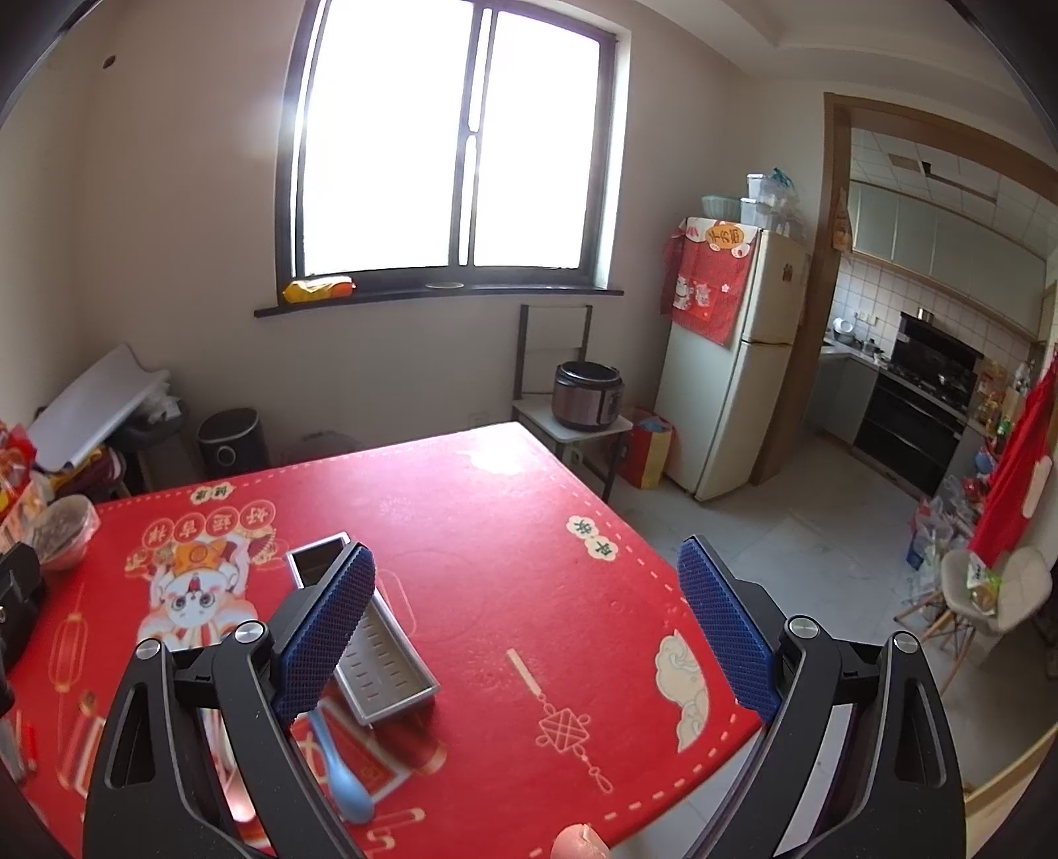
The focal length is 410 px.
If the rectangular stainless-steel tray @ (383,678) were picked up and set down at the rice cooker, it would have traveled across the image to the right.
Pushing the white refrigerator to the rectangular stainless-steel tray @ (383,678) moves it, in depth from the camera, closer
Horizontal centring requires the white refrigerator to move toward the left.
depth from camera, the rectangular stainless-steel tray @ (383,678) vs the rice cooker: closer
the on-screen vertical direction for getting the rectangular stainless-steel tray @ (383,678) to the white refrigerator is up
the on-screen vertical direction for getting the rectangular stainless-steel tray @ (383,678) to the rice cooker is up
